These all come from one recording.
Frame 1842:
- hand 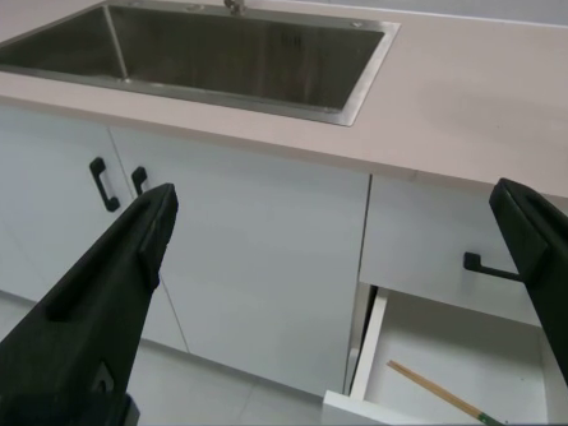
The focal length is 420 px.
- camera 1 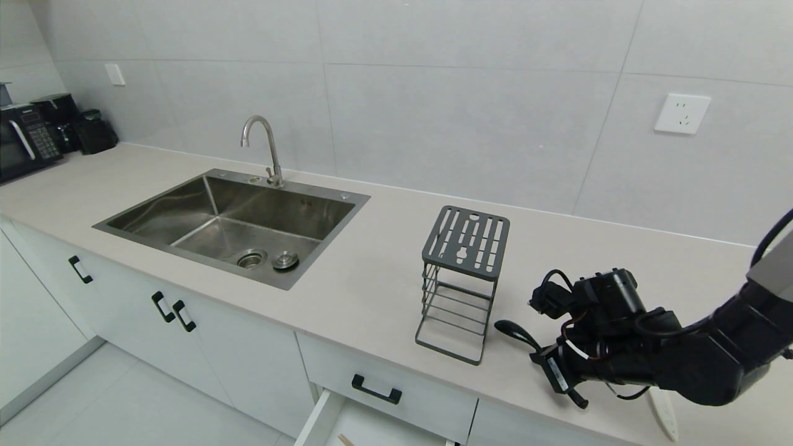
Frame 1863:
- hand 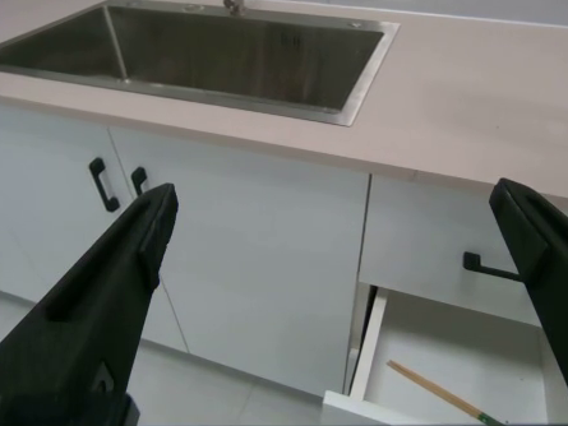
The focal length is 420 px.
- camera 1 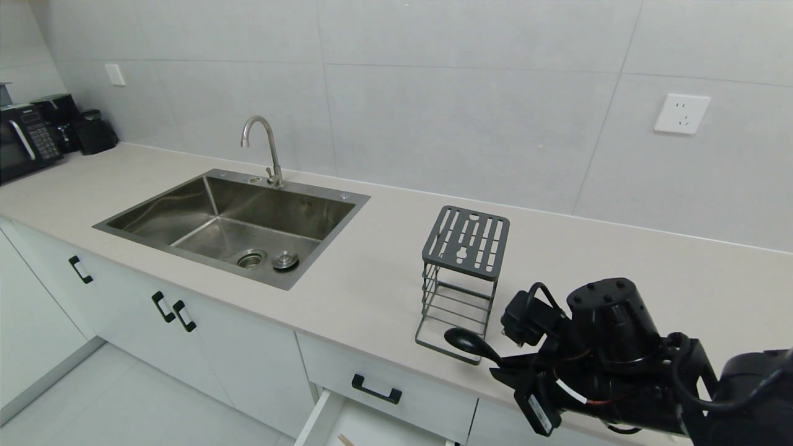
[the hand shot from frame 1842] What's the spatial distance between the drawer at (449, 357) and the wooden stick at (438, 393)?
Straight line: 7.2 cm.

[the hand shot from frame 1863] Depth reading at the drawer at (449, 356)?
It's roughly 72.1 cm from the lens.

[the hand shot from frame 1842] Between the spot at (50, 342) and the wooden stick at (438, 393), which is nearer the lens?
Looks like the spot at (50, 342).

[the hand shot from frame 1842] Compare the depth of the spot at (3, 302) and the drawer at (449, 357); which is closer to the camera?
That's the drawer at (449, 357).

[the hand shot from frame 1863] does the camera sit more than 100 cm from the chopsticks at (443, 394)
no

